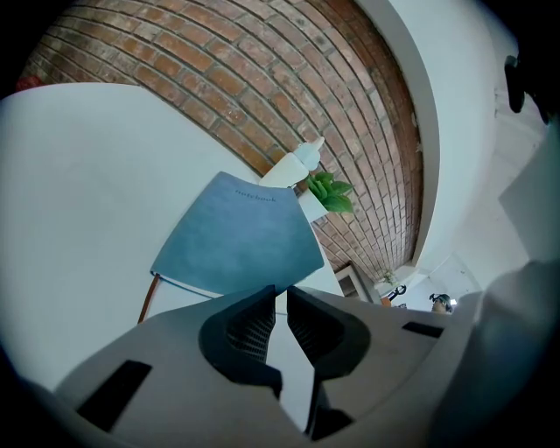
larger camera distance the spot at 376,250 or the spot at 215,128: The spot at 376,250.
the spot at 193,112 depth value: 28 cm.
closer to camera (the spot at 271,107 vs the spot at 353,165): The spot at 271,107.
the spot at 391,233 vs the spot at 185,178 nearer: The spot at 185,178.
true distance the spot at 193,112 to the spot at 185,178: 31 cm.
